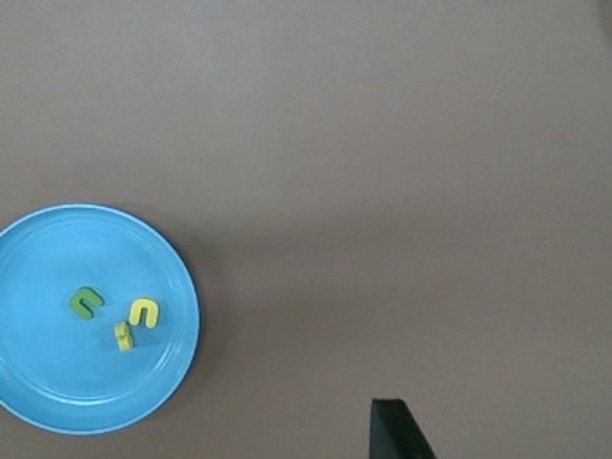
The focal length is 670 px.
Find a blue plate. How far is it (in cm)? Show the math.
Pixel: (54, 367)
Endpoints: (80, 205), (80, 434)
Apparent size = 434 - 205 = 229 px
Actual size ~ 19.6 cm
Distance from the camera = focal length * actual size / apparent size = 670 * 19.6 / 229 = 57.3 cm
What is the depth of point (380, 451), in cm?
14.0
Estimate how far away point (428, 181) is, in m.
0.581
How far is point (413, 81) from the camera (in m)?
0.574
